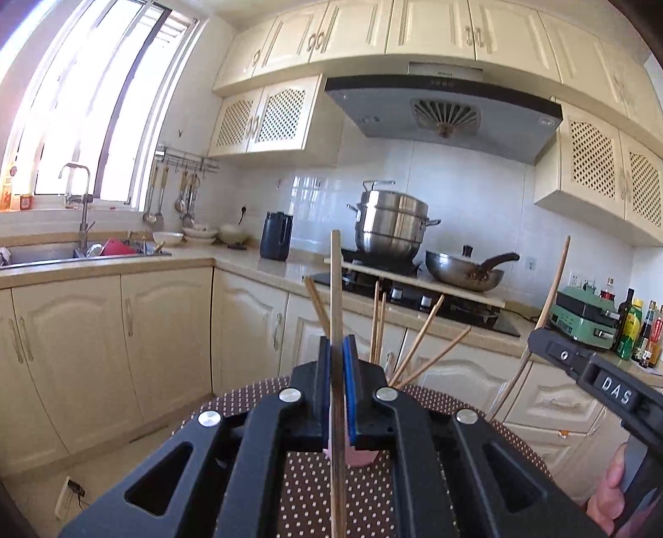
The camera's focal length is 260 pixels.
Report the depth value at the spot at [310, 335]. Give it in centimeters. About 85.6 centimeters
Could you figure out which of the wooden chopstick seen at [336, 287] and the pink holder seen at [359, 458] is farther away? The pink holder
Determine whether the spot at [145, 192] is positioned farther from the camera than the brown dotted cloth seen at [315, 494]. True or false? True
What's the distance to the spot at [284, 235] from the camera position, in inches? About 48.2 inches
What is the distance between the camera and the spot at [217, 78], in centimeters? About 123.4 centimeters
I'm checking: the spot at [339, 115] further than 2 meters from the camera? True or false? False
